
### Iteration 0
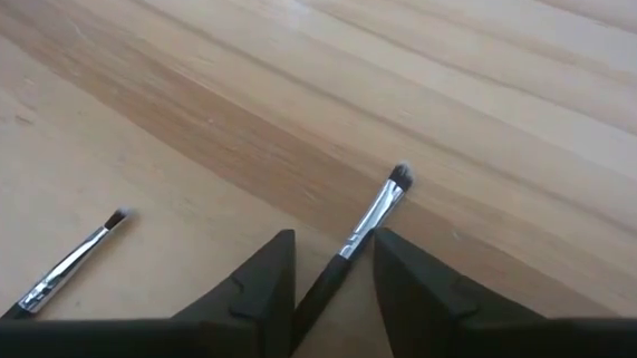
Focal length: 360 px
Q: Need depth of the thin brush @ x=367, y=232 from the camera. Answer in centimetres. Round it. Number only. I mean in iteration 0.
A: 11

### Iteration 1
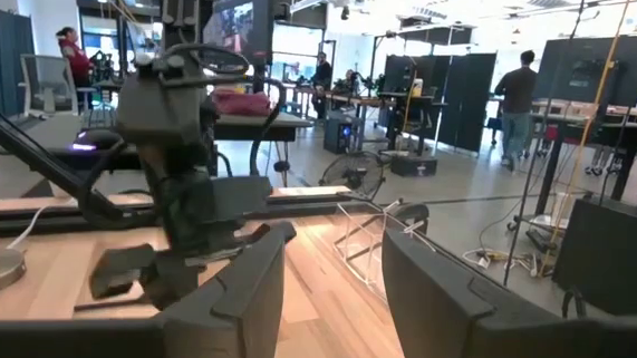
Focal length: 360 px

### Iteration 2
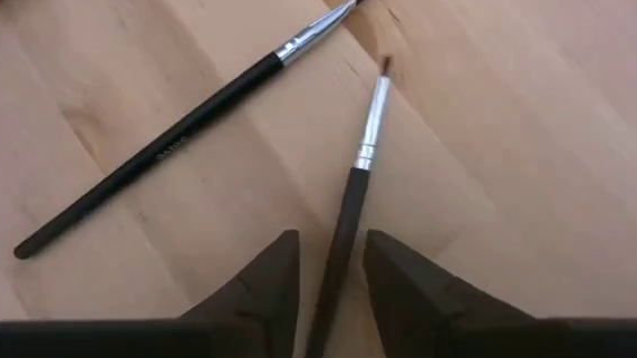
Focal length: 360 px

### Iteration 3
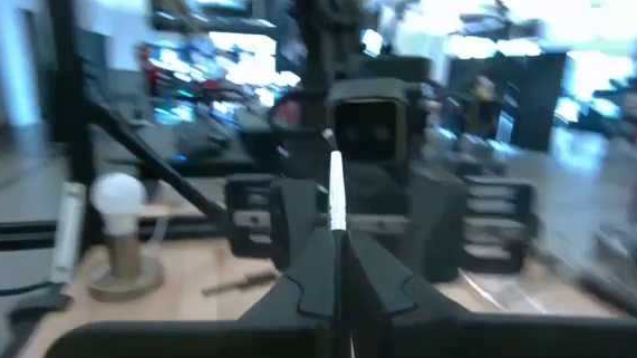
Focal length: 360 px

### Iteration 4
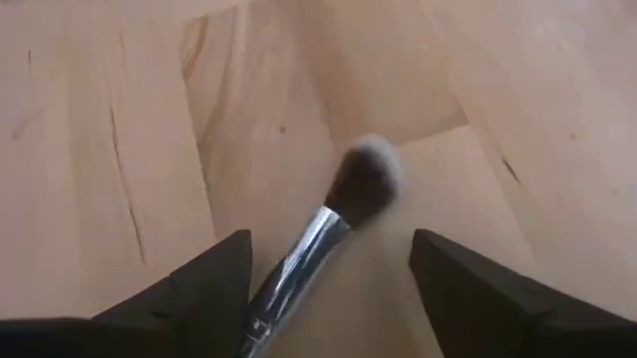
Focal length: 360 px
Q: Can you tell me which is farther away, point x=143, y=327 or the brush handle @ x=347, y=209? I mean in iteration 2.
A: brush handle @ x=347, y=209
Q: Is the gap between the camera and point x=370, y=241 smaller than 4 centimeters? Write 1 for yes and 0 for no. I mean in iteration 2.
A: 0
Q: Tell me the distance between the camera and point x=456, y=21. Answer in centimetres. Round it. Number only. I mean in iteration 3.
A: 455
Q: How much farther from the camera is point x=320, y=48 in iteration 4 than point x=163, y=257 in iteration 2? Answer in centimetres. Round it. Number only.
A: 2
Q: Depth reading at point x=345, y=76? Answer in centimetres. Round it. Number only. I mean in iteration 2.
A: 11
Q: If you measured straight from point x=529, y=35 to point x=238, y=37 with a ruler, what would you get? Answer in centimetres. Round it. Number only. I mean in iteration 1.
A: 503
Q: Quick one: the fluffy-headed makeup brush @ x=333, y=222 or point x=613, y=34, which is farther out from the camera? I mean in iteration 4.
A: point x=613, y=34
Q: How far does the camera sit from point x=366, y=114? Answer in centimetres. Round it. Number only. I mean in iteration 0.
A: 13
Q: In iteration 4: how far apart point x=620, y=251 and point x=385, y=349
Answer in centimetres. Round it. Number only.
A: 7
